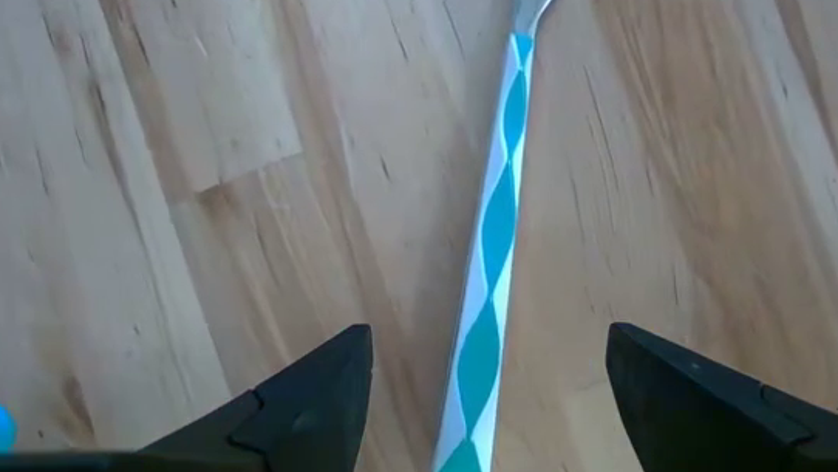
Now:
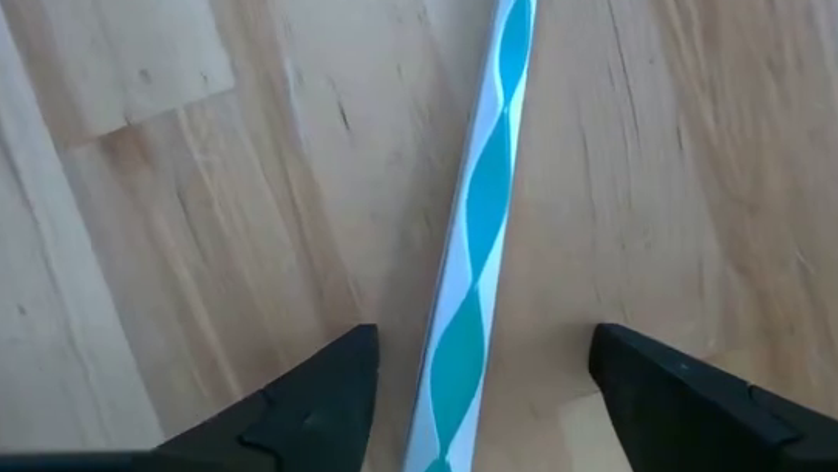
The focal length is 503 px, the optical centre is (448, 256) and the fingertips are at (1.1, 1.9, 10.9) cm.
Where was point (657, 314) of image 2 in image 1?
[643, 318]
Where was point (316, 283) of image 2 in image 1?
[364, 299]
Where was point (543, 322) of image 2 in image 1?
[550, 329]
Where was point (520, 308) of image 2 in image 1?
[532, 319]
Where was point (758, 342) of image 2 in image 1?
[726, 339]
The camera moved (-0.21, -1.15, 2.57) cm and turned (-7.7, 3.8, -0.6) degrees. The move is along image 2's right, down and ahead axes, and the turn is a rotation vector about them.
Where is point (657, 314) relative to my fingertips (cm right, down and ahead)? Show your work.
Match in image 1: (643, 318)
Lens distortion: small
Without the rotation = (643, 318) rotated by (7.7, -3.8, 0.6) degrees = (604, 251)
Parallax in y = 251 - 314 = -63 px
Pixels from centre = 251 - 256 = -5 px
Depth = (focal length * move down - pixels from centre * move ahead) / parallax = (503 * (-1.15) - (-5) * 2.57) / (-63) = (-578.45 - (-12.85)) / (-63) = -565.6 / (-63) = 9.0 cm
Right of the camera = (x - centre x) * depth / focal length = (657 - 448) * 9.0 / 503 = 3.7 cm
Down from the camera = (y - centre y) * depth / focal length = (314 - 256) * 9.0 / 503 = 1.0 cm
From the fingertips = (right, down, depth) - fingertips = (3.7, 1.0, 9.0) - (1.1, 1.9, 10.9) = (2.6, -0.9, -1.9) cm
If I closed now, would that point be between the fingertips? maybe
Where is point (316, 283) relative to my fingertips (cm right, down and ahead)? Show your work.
Match in image 1: (364, 299)
Lens distortion: small
Without the rotation = (364, 299) rotated by (7.7, -3.8, 0.6) degrees = (329, 230)
Parallax in y = 230 - 283 = -53 px
Pixels from centre = 230 - 256 = -26 px
Depth = (focal length * move down - pixels from centre * move ahead) / parallax = (503 * (-1.15) - (-26) * 2.57) / (-53) = (-578.45 - (-66.82)) / (-53) = -511.63 / (-53) = 9.7 cm
Right of the camera = (x - centre x) * depth / focal length = (316 - 448) * 9.7 / 503 = -2.5 cm
Down from the camera = (y - centre y) * depth / focal length = (283 - 256) * 9.7 / 503 = 0.5 cm
From the fingertips = (right, down, depth) - fingertips = (-2.5, 0.5, 9.7) - (1.1, 1.9, 10.9) = (-3.6, -1.4, -1.2) cm
If I closed now, would that point be between the fingertips? maybe
